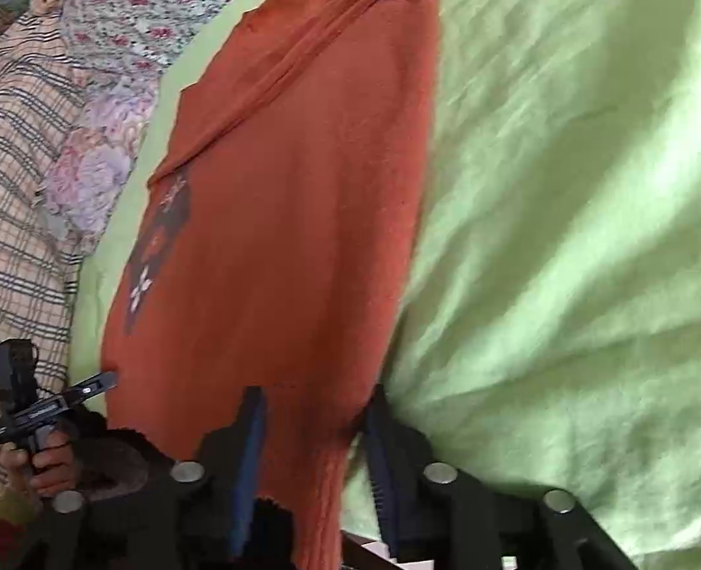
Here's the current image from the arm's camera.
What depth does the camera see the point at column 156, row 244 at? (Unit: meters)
0.401 m

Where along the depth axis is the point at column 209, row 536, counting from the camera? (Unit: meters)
0.061 m

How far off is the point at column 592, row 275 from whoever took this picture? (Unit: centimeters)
7.7 cm

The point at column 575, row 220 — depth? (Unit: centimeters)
8.2 cm

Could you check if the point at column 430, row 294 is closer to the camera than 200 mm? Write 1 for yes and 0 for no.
1

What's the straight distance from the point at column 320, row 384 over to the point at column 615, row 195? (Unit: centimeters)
10.7 cm

